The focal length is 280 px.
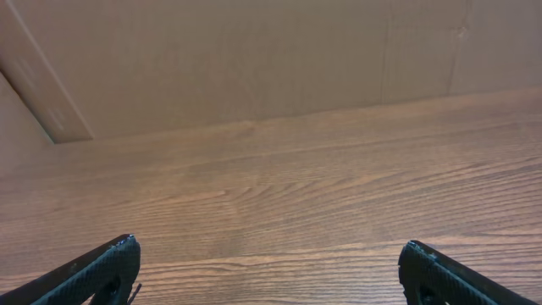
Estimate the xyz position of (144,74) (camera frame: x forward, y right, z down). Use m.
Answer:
(0.554, -0.260, -0.161)

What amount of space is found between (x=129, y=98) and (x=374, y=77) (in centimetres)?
51.7

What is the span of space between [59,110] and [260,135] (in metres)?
0.447

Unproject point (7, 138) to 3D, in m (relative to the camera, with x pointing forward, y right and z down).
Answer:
(0.560, -0.546, -0.031)

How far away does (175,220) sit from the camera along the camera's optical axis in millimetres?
363

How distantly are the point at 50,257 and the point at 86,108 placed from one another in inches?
14.48

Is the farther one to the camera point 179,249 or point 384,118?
point 384,118

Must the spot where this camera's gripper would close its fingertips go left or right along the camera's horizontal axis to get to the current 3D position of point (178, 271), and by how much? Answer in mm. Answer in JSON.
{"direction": "left", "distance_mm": 100}

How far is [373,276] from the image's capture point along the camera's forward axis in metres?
0.258

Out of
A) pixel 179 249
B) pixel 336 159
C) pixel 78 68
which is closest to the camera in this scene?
pixel 179 249

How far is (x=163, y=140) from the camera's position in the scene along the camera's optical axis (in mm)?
587

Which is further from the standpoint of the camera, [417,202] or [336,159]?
[336,159]

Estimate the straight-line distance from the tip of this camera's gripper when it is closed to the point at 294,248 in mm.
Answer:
217

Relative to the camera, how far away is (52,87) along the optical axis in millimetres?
566

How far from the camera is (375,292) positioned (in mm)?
245

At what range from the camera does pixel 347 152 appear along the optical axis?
0.452 m

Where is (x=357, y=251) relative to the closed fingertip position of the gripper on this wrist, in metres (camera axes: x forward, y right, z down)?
(0.190, 0.090, 0.068)

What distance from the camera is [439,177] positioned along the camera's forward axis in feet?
1.207

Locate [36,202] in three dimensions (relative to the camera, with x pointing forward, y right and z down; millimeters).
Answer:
(445, -386, 81)

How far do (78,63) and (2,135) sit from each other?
21.7 cm

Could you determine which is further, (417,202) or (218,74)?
(218,74)

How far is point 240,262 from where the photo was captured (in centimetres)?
29.3

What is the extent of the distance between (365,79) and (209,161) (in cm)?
35.9

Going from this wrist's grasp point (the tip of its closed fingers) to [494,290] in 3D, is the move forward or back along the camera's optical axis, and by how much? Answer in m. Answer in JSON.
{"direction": "back", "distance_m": 0.034}

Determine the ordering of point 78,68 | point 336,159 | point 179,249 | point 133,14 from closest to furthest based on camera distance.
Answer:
point 179,249
point 336,159
point 133,14
point 78,68

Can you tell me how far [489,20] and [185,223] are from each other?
649 mm

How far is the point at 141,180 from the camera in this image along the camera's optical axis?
1.509 feet
